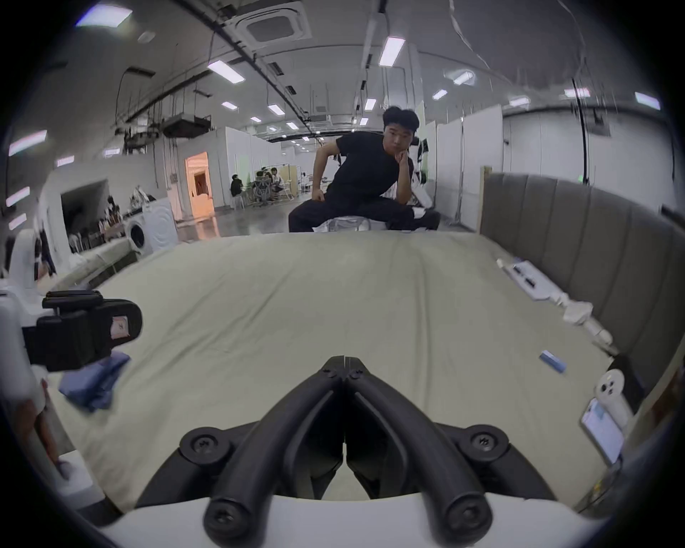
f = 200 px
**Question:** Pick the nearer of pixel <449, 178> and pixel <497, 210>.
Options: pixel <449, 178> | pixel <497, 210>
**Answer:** pixel <497, 210>

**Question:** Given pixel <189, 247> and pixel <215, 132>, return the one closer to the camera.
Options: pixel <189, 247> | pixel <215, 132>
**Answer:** pixel <189, 247>

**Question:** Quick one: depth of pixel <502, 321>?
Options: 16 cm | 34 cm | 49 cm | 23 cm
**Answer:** 34 cm

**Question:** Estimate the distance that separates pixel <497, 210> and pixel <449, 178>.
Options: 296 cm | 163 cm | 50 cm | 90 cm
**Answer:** 296 cm

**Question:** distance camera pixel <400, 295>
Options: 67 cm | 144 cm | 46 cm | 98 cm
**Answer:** 46 cm

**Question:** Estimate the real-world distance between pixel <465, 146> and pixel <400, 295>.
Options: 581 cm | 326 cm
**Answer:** 326 cm

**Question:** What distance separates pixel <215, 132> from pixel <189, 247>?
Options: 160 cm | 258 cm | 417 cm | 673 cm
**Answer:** 673 cm

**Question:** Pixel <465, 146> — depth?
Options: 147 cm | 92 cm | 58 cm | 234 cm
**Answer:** 234 cm

